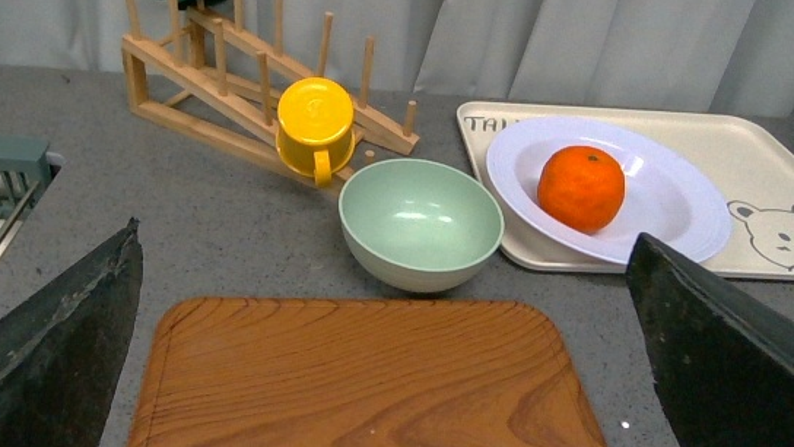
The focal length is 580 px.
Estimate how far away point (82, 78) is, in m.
0.756
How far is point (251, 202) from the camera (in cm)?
56.9
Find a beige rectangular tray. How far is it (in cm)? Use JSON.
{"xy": [743, 159], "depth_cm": 69.2}
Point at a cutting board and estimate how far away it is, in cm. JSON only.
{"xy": [266, 390], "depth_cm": 38.9}
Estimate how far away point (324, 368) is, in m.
0.406
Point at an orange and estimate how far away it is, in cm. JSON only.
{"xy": [581, 184], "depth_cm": 51.7}
